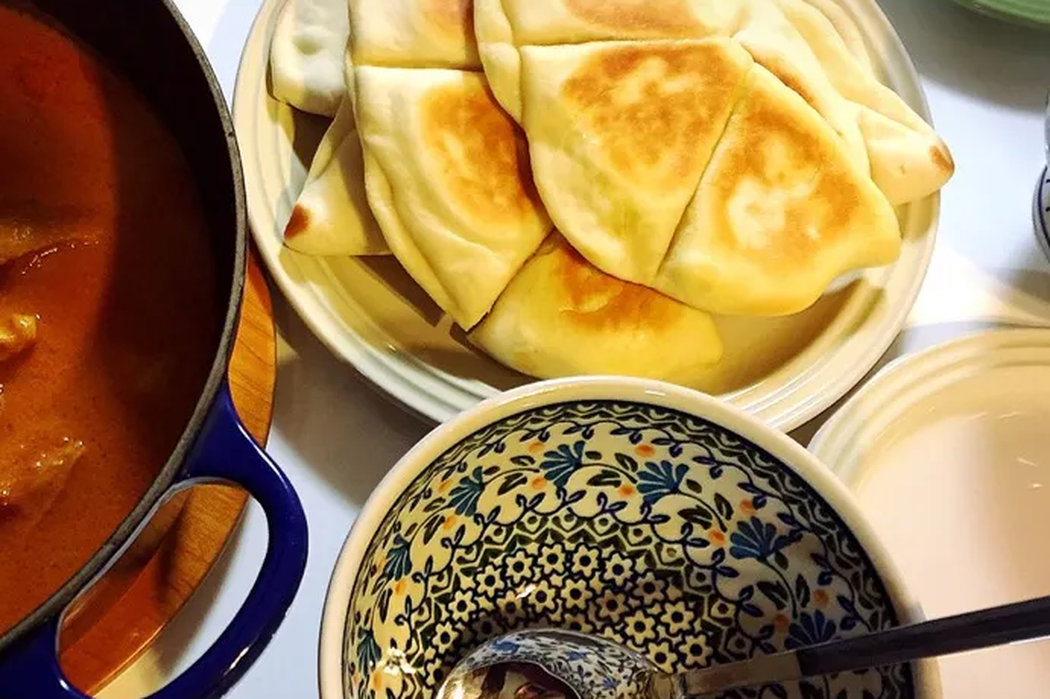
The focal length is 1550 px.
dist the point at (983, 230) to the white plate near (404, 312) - 9.3 inches
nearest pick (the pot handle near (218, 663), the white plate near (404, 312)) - The pot handle
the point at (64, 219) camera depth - 20.1 inches
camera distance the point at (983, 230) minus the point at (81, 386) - 4.7 inches
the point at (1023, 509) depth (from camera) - 21.6 inches
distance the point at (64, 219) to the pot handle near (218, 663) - 6.6 inches
